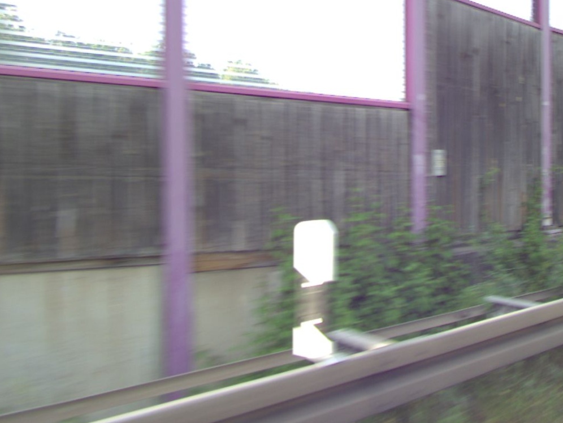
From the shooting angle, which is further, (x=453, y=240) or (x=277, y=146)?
(x=453, y=240)

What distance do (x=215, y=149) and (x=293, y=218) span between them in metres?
0.76

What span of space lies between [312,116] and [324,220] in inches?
30.6

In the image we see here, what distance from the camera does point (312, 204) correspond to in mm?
4340

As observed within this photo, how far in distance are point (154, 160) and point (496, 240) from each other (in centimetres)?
292

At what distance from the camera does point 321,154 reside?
432 centimetres

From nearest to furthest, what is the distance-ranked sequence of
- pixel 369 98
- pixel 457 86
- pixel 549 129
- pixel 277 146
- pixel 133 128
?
pixel 133 128 → pixel 277 146 → pixel 369 98 → pixel 457 86 → pixel 549 129

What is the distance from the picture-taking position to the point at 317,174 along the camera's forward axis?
4.35 m

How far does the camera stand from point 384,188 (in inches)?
179

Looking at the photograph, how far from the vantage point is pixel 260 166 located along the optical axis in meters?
4.16

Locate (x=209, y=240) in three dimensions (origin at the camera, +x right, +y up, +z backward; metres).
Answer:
(-0.49, -0.19, -4.09)

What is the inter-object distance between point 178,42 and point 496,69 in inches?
119

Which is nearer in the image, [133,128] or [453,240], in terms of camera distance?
[133,128]

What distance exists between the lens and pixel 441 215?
4.75 metres

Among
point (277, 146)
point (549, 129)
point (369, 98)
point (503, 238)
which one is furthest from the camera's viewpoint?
point (549, 129)

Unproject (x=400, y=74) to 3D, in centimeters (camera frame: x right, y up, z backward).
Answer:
(100, 111, -460)

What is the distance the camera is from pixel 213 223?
13.2 feet

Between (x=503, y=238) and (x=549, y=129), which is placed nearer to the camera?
(x=503, y=238)

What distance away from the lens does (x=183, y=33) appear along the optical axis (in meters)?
3.92

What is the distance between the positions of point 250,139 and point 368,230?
1059mm

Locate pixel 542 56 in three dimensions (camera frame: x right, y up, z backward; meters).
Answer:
(2.77, 1.59, -5.59)

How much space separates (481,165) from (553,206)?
1361 mm

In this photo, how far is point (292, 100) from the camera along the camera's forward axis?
425cm
